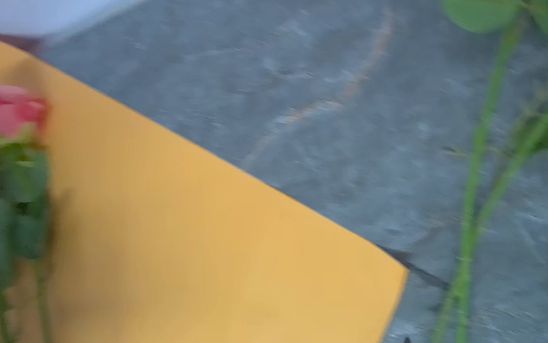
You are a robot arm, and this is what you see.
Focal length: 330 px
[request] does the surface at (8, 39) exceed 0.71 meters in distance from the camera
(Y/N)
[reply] N
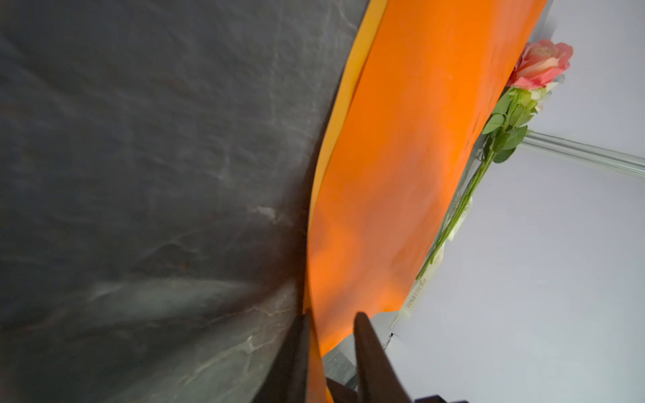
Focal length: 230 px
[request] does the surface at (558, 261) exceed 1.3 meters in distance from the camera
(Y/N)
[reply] N
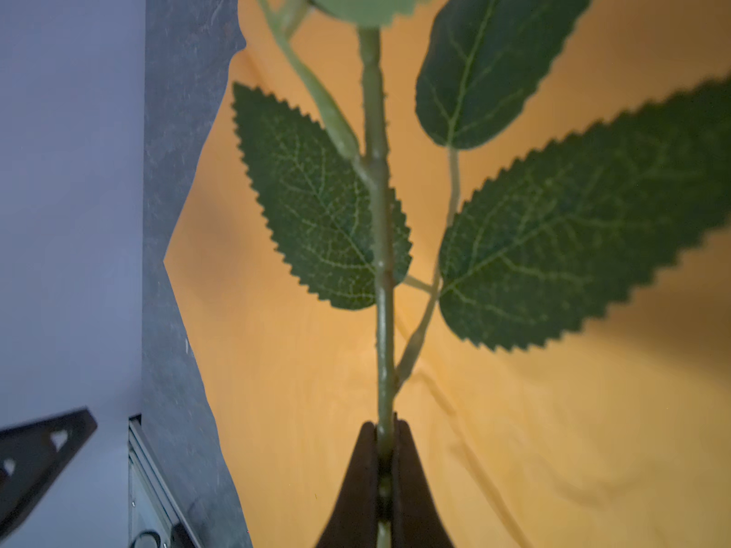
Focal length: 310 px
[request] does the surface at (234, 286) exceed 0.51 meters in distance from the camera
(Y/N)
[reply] N
